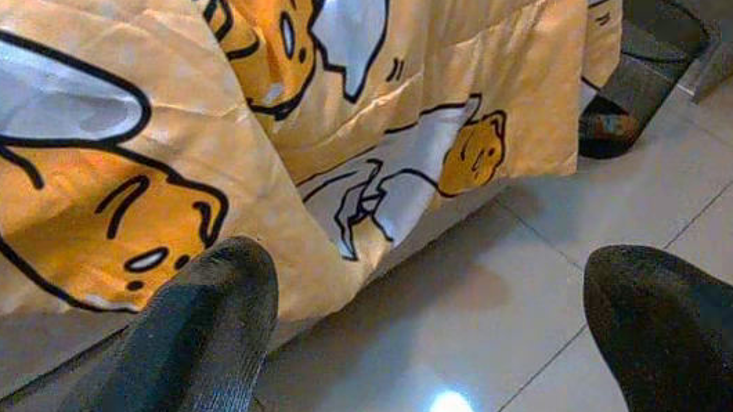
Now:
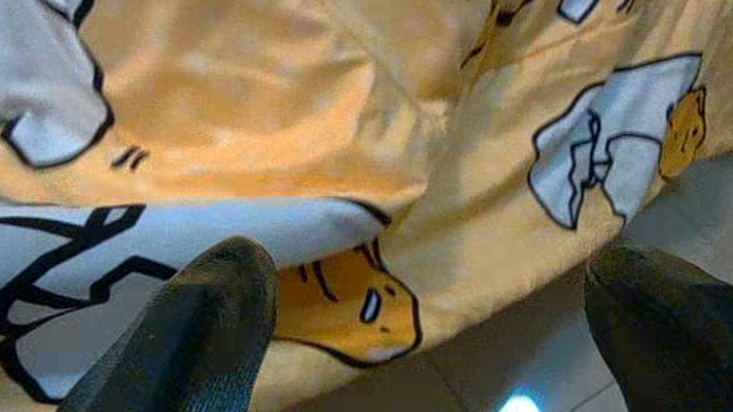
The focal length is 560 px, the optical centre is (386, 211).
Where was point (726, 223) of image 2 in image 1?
[582, 237]
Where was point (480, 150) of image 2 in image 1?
hidden
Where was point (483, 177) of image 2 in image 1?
hidden
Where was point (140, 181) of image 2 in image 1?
out of view
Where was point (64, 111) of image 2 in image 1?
out of view
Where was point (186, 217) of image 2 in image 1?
out of view
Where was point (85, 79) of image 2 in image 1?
out of view
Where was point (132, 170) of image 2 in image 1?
out of view
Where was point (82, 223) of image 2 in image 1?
out of view
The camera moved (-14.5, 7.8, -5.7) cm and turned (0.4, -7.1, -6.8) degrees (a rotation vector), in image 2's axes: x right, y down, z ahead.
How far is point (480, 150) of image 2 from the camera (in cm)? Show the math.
Match in image 1: hidden, so can't triangulate
Estimated depth ≈ 47.8 cm
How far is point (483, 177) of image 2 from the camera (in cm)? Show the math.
Match in image 1: hidden, so can't triangulate
Estimated depth ≈ 47.6 cm
